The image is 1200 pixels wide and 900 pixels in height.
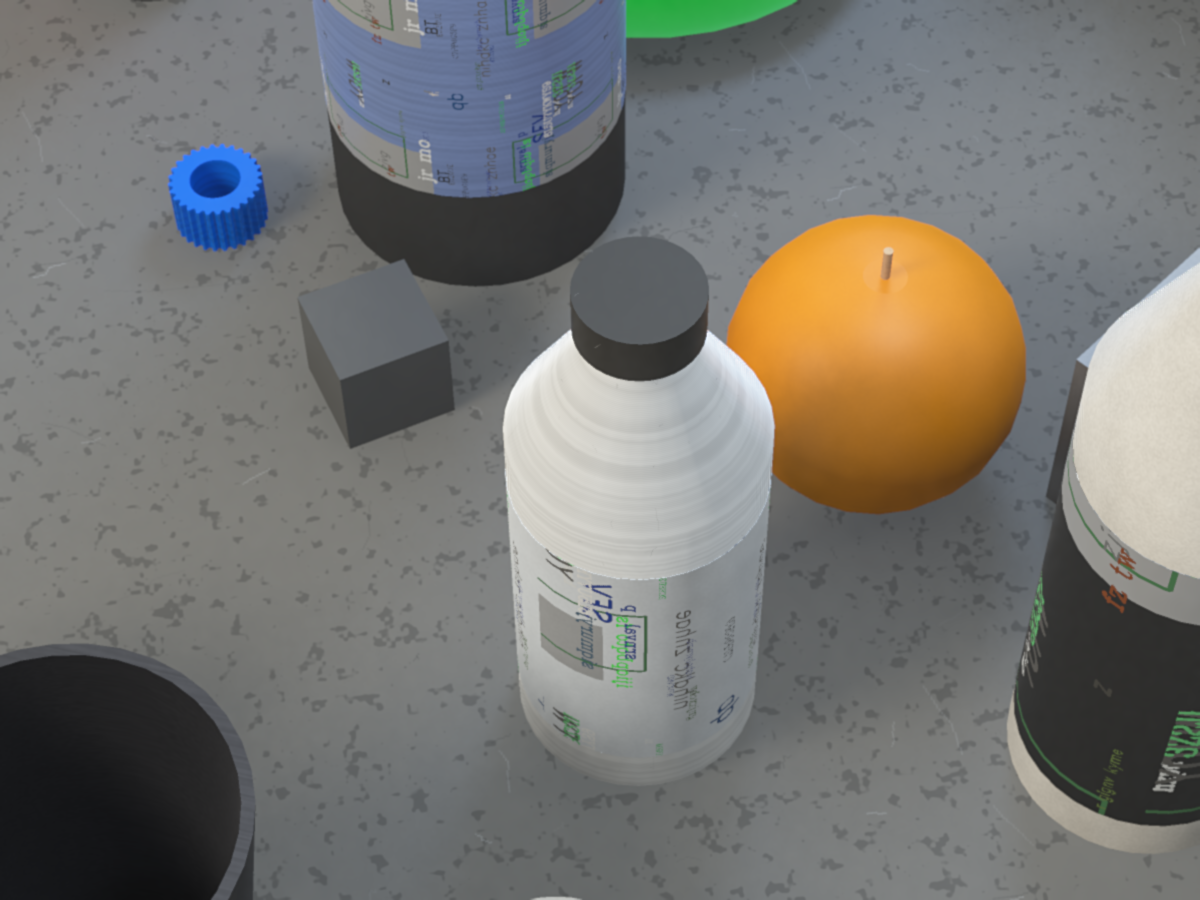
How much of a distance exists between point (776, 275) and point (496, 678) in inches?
5.13

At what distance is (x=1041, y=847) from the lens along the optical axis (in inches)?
26.40

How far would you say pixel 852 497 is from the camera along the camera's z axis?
2.285ft

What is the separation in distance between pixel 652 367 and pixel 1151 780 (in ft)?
0.568

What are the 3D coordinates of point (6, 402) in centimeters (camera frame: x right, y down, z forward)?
(-17.0, -1.4, 75.6)

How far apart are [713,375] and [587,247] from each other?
8.26 inches

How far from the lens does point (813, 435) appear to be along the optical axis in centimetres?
68.4

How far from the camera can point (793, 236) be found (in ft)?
2.592

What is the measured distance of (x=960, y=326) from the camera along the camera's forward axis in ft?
2.234

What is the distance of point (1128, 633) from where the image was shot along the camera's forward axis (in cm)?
59.5

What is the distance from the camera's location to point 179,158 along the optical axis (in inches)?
31.91

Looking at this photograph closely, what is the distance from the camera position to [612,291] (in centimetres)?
56.7

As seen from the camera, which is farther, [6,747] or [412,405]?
[412,405]

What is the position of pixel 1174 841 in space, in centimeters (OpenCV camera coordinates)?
(14.5, 9.9, 66.5)

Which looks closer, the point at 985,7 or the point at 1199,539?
the point at 1199,539

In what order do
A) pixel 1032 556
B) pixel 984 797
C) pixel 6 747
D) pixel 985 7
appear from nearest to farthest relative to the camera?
pixel 6 747 < pixel 984 797 < pixel 1032 556 < pixel 985 7

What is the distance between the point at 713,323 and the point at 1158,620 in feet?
0.721

